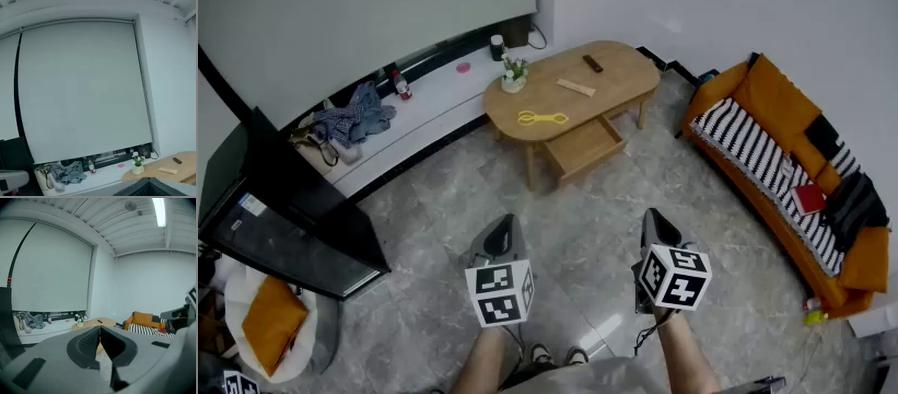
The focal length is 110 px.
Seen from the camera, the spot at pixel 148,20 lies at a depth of 152 centimetres.
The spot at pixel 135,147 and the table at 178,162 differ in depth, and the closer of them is the table at 178,162.
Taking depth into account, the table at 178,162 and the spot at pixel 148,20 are 207 centimetres apart.
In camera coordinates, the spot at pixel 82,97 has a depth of 153 centimetres.
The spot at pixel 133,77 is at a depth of 152 centimetres.
